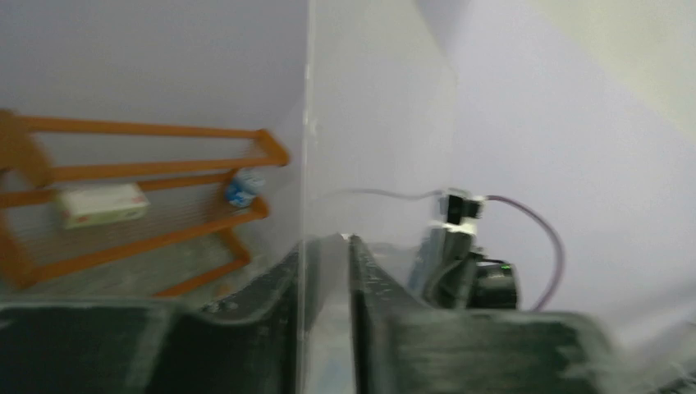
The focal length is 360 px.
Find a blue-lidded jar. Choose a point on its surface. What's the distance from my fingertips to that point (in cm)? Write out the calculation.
Where the fingertips would meet: pixel (332, 241), depth ≈ 14.9 cm
Blue-lidded jar: pixel (247, 182), depth ≈ 78.5 cm
Forward = object depth − fingertip depth = 78.5 − 14.9 = 63.6 cm
Right of the fingertips ≈ -21.4 cm
Down from the fingertips ≈ -5.4 cm
Distance = √(forward² + right² + down²) = √(63.6² + (-21.4)² + (-5.4)²) = 67.3 cm
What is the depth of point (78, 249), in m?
0.545
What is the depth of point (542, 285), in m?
0.796
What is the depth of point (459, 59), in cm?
79.2
